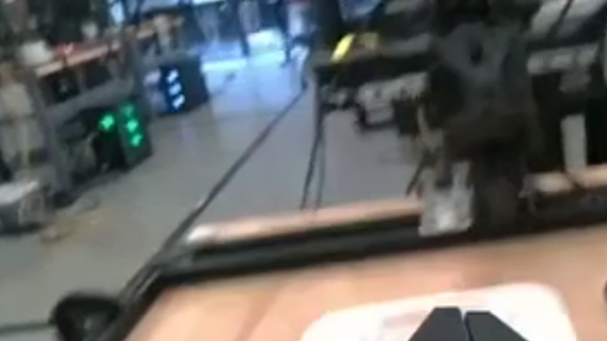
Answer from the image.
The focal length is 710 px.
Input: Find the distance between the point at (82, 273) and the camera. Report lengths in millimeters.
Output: The point at (82, 273) sits about 3161 millimeters away.
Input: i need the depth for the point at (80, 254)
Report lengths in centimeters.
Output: 343.3 centimeters or so.
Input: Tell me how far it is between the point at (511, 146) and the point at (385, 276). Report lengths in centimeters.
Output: I'd say 17.5 centimeters.
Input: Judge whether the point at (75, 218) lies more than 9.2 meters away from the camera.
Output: no
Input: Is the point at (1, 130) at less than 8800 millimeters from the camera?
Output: yes
